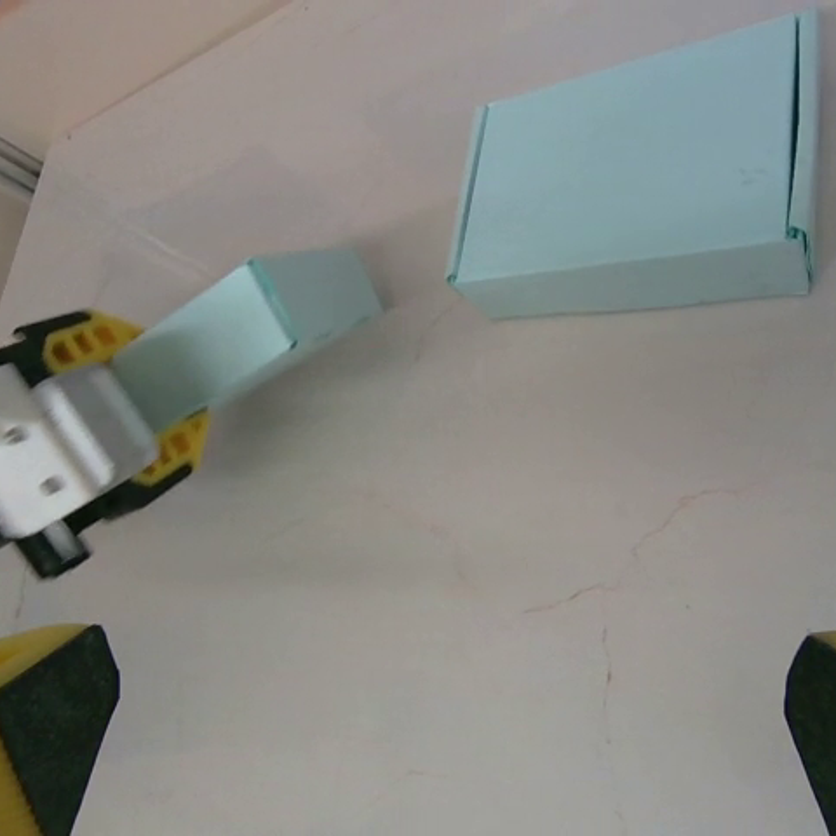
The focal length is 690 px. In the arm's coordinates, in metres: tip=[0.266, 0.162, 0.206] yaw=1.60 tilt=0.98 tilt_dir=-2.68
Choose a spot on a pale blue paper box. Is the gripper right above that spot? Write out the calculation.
Pale blue paper box: pixel (643, 183)
Where the gripper would land: (730, 683)
Gap right in the picture ≈ 0.002 m
Gap up in the picture ≈ 0.192 m
Picture right, in the arm's axes = (cos(yaw), sin(yaw)) = (cos(1.60), sin(1.60)) = (-0.029, 1.000)
Picture up, in the arm's axes = (-sin(yaw), cos(yaw)) = (-1.000, -0.029)
Move = gap right * picture right + gap up * picture up = 0.002 * (-0.029, 1.000) + 0.192 * (-1.000, -0.029) = (-0.192, -0.004) m
New position = tip + move = (0.266, 0.162) + (-0.192, -0.004) = (0.074, 0.158) m
Distance to move = sqrt((-0.192)^2 + (-0.004)^2) = 0.192 m
Lined up (within 0.02 m)? 0.192 >= 0.02, so no
